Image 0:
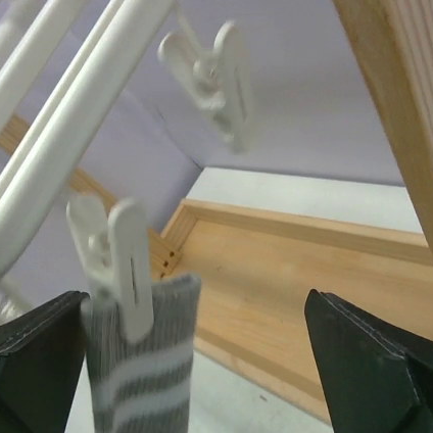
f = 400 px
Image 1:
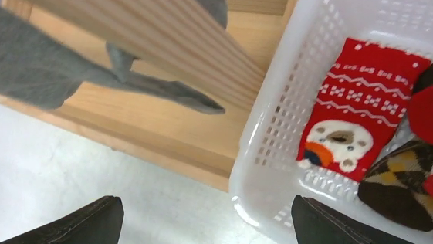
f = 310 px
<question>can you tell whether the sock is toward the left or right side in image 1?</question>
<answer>right</answer>
